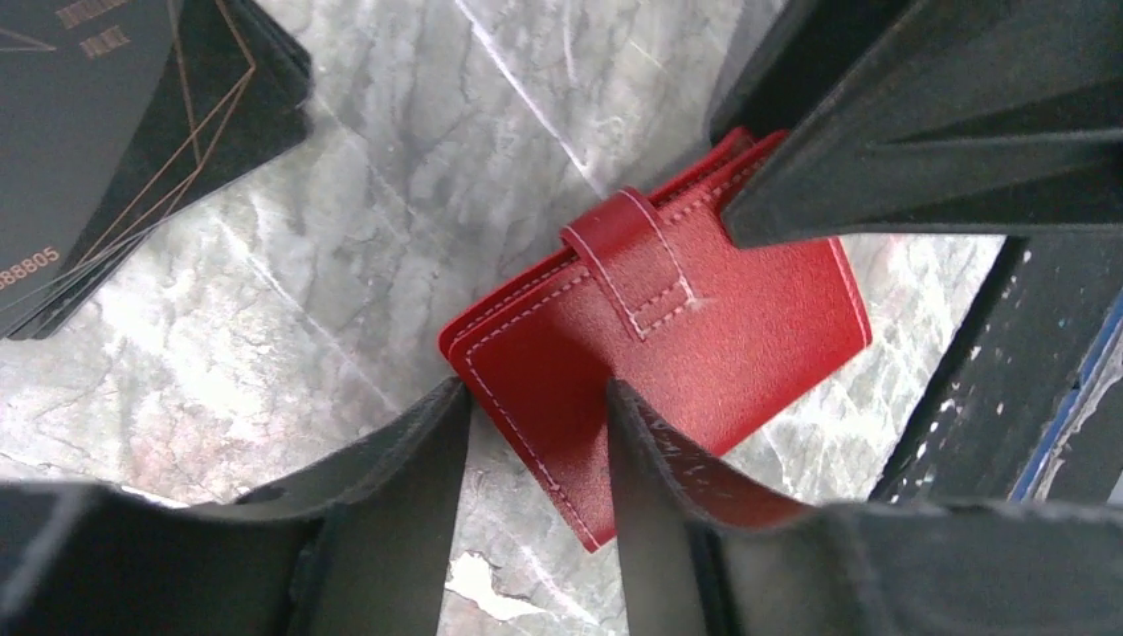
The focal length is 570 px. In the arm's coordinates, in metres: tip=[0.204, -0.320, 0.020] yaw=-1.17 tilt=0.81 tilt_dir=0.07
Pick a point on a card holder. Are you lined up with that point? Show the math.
Card holder: pixel (715, 318)
Spot straight below the gripper: (536, 388)
Gap right in the image ≈ 0.044 m
Gap up in the image ≈ 0.018 m
Image right, in the arm's axes = (cos(yaw), sin(yaw)) = (cos(-1.17), sin(-1.17)) = (0.390, -0.921)
Image up, in the arm's axes = (-sin(yaw), cos(yaw)) = (0.921, 0.390)
Move = gap right * image right + gap up * image up = 0.044 * (0.390, -0.921) + 0.018 * (0.921, 0.390) = (0.034, -0.034) m
New position = tip + move = (0.204, -0.320) + (0.034, -0.034) = (0.238, -0.354) m
Distance to move = sqrt(0.034^2 + (-0.034)^2) = 0.048 m
Lined up (within 0.02 m)? 0.048 >= 0.02, so no
